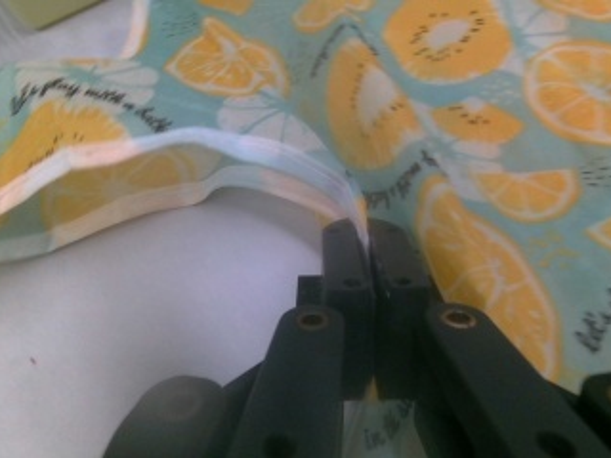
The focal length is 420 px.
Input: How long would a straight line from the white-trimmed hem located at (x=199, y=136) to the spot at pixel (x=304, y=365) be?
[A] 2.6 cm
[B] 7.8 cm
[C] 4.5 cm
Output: B
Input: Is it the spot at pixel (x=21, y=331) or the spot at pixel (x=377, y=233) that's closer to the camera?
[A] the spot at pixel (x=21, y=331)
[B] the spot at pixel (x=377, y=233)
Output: B
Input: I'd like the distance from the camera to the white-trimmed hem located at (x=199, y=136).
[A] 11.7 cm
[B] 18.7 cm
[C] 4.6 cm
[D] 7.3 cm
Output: A
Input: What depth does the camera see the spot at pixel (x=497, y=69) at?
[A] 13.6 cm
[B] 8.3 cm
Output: A
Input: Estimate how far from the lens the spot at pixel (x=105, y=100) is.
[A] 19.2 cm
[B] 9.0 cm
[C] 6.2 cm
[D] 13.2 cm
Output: D
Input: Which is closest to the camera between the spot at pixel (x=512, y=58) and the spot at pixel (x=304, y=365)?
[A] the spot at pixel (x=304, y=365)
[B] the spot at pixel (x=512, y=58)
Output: A
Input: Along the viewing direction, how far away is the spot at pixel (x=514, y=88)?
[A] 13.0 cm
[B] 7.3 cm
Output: A
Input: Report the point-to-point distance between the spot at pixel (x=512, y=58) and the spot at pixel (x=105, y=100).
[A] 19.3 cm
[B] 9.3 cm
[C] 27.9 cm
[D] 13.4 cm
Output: D
